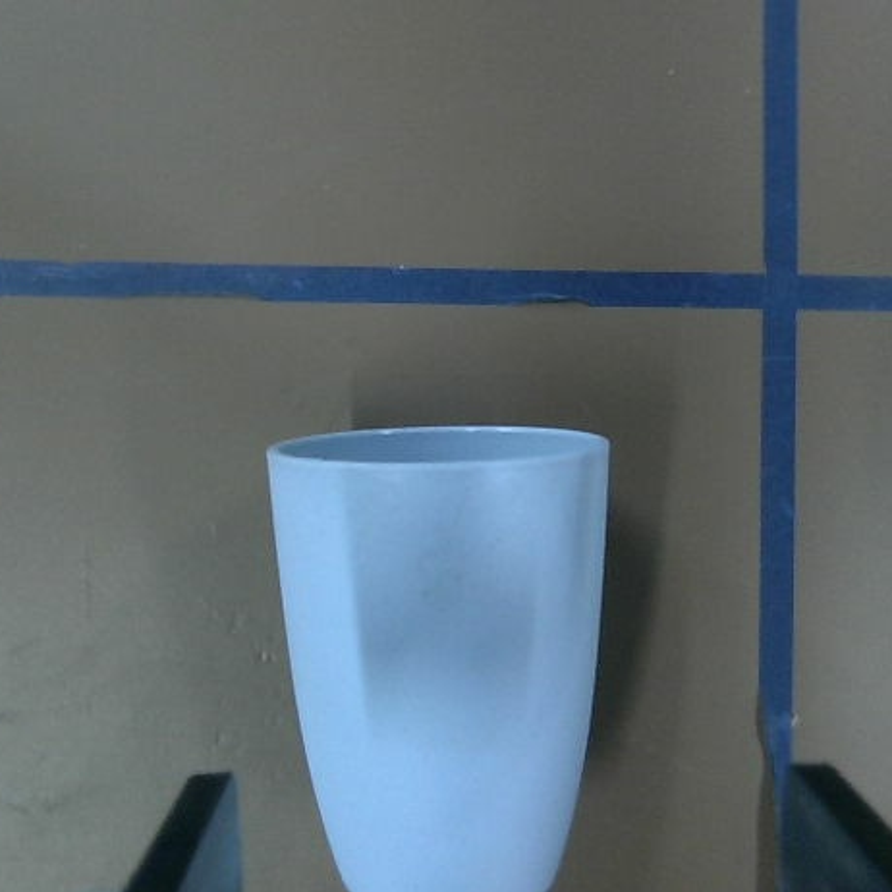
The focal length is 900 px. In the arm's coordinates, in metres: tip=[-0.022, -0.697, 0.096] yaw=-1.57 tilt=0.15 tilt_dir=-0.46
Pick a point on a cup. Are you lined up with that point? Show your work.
Cup: pixel (441, 549)
Spot straight below the gripper: (487, 744)
Gap right in the image: about -0.010 m
Gap up in the image: about 0.042 m
Image right, in the arm's axes = (cos(yaw), sin(yaw)) = (cos(-1.57), sin(-1.57)) = (0.001, -1.000)
Image up, in the arm's axes = (-sin(yaw), cos(yaw)) = (1.000, 0.001)
Move = gap right * image right + gap up * image up = -0.010 * (0.001, -1.000) + 0.042 * (1.000, 0.001) = (0.042, 0.010) m
Target = tip + move = (-0.022, -0.697) + (0.042, 0.010) = (0.020, -0.687) m
Length of the move = sqrt(0.042^2 + 0.010^2) = 0.043 m
Lined up (within 0.02 m)? 0.043 >= 0.02, so no
